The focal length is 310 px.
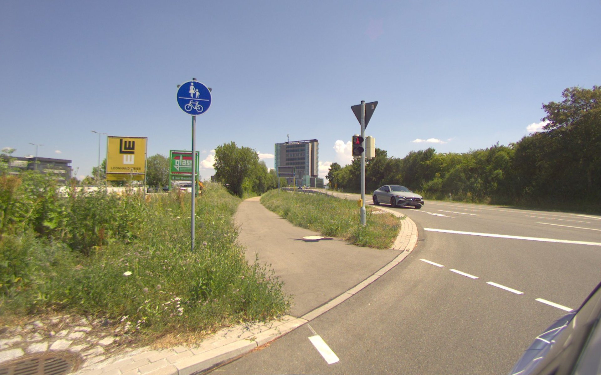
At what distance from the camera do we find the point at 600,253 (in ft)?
20.8

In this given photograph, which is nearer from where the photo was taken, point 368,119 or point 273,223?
point 368,119

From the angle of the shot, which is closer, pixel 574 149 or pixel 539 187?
pixel 574 149

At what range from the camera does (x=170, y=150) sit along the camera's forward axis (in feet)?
62.2

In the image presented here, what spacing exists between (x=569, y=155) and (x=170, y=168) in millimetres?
32327

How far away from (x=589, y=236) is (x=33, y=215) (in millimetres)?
13355

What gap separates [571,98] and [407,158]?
28899 mm

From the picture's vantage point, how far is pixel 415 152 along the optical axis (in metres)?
55.3

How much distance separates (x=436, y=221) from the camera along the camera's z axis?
37.3 feet

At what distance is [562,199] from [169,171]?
33471mm

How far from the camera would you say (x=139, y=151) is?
10.6 meters

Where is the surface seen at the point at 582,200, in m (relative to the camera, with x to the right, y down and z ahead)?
(24.77, 1.42, 26.91)

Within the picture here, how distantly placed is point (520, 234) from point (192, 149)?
55.1ft

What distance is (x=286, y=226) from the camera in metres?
12.4

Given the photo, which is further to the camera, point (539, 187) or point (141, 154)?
point (539, 187)

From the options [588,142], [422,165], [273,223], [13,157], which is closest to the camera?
[13,157]

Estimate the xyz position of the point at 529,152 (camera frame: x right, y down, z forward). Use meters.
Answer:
(24.03, -3.09, 31.99)

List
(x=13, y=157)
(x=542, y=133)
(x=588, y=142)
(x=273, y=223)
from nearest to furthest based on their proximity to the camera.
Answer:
(x=13, y=157)
(x=273, y=223)
(x=588, y=142)
(x=542, y=133)

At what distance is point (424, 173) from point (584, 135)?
27495mm

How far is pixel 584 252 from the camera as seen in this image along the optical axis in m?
6.47

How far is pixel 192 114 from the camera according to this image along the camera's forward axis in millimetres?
5415

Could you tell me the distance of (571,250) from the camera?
664cm

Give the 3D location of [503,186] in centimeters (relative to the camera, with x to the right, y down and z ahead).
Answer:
(2329, 27, 3500)
